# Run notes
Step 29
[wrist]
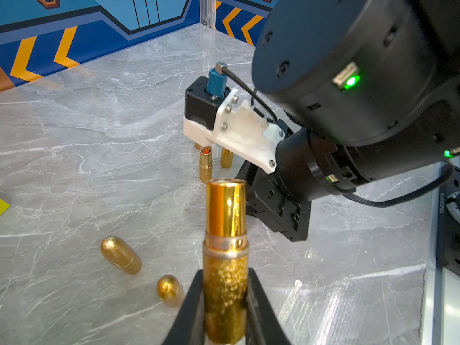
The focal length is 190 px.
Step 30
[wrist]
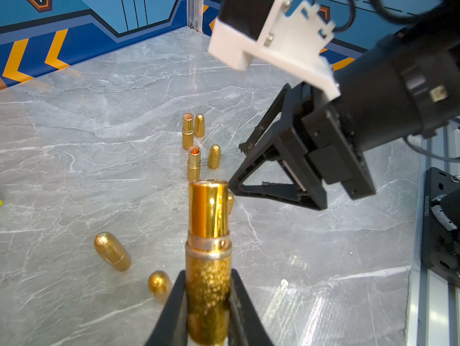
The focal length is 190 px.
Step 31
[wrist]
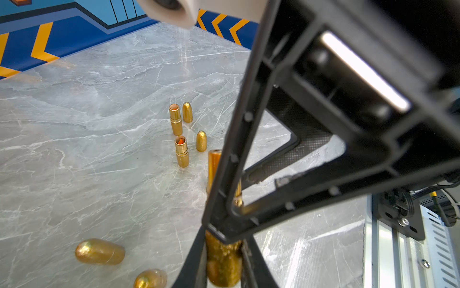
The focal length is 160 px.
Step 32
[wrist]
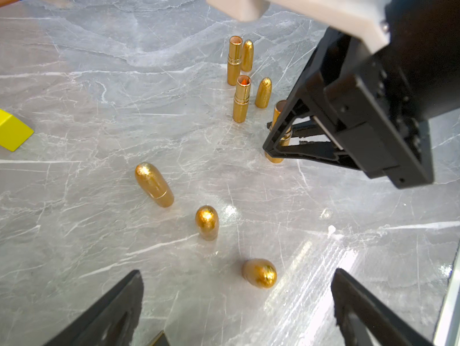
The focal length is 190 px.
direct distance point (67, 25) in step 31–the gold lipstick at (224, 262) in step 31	0.614m
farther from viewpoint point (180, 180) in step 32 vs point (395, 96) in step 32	point (180, 180) in step 32
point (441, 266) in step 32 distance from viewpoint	0.202m
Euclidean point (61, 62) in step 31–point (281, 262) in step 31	0.595m
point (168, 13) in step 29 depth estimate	0.588m
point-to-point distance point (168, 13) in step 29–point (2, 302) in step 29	0.707m
